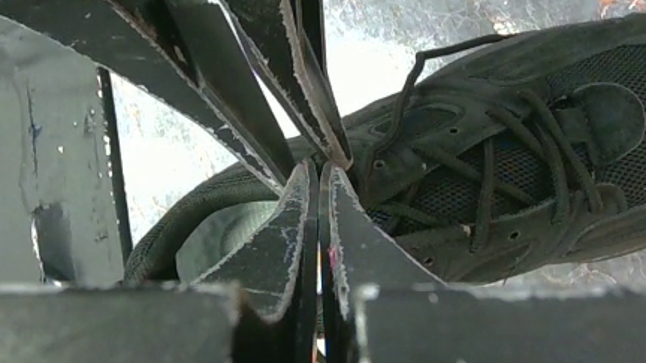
Q: quick check: the shoe left or right of the tool tip
Reply in plain English.
A: Right, that's it.
Q: 7.8 cm forward along the gripper axis — would that still leave it short of the shoe? Reply YES or NO.
A: NO
